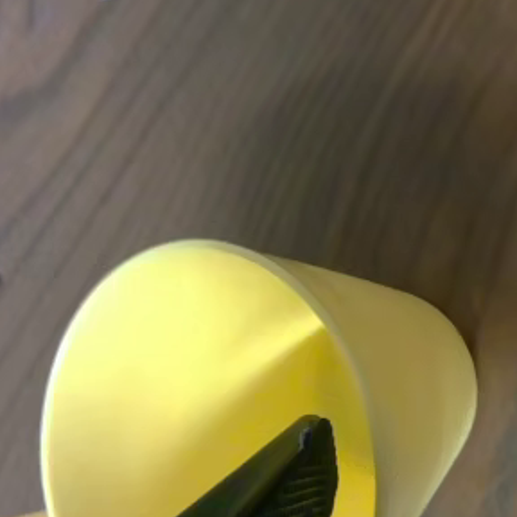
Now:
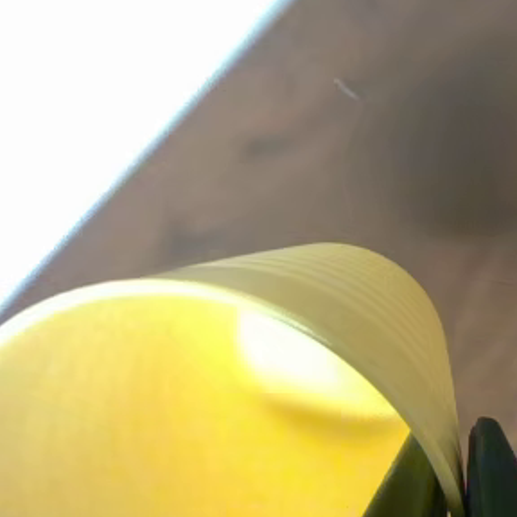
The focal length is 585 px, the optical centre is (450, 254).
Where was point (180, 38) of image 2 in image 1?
out of view
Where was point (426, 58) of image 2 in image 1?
out of view
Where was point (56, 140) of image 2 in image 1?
out of view
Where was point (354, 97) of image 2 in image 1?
[120, 4]
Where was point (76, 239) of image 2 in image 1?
out of view
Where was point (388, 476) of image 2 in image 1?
on the gripper
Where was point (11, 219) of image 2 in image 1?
out of view
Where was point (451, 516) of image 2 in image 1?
on the gripper
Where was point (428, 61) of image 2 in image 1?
out of view
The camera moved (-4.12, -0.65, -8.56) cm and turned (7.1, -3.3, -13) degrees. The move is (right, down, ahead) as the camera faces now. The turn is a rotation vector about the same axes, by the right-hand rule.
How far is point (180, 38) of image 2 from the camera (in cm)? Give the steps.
In image 1: out of view, so can't triangulate
Depth ~ 35.8 cm
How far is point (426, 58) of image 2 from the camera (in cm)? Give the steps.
In image 1: out of view, so can't triangulate
Depth ~ 32.7 cm
